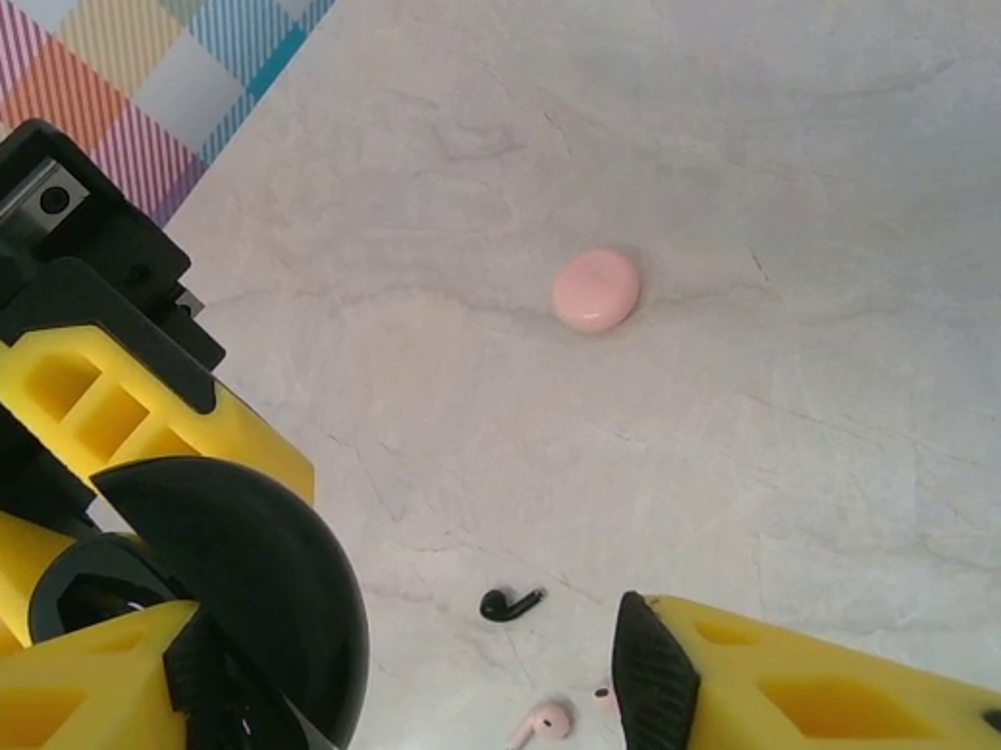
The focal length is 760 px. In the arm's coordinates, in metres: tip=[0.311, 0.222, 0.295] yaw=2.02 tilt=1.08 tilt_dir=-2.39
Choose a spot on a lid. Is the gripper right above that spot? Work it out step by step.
Lid: pixel (251, 590)
Where the gripper would land: (417, 637)
Error right in the image ≈ -0.012 m
Error up in the image ≈ 0.003 m
Image right, in the arm's axes = (cos(yaw), sin(yaw)) = (cos(2.02), sin(2.02)) = (-0.434, 0.901)
Image up, in the arm's axes = (-sin(yaw), cos(yaw)) = (-0.901, -0.434)
Move = error right × image right + error up × image up = -0.012 × (-0.434, 0.901) + 0.003 × (-0.901, -0.434) = (0.003, -0.012) m
Target = tip + move = (0.311, 0.222) + (0.003, -0.012) = (0.314, 0.210) m
Distance to move = √(0.003² + (-0.012)²) = 0.012 m
Lined up (within 0.02 m)? 0.012 < 0.02, so yes
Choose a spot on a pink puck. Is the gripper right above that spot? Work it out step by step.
Pink puck: pixel (596, 292)
Where the gripper would land: (417, 637)
Error right in the image ≈ -0.031 m (as if seen from straight overhead; perspective puts the point's pixel right of the landing spot)
Error up in the image ≈ 0.225 m
Image right, in the arm's axes = (cos(yaw), sin(yaw)) = (cos(2.02), sin(2.02)) = (-0.434, 0.901)
Image up, in the arm's axes = (-sin(yaw), cos(yaw)) = (-0.901, -0.434)
Move = error right × image right + error up × image up = -0.031 × (-0.434, 0.901) + 0.225 × (-0.901, -0.434) = (-0.189, -0.126) m
Target = tip + move = (0.311, 0.222) + (-0.189, -0.126) = (0.122, 0.096) m
Distance to move = √((-0.189)² + (-0.126)²) = 0.227 m
Lined up (within 0.02 m)? 0.227 ≥ 0.02, so no
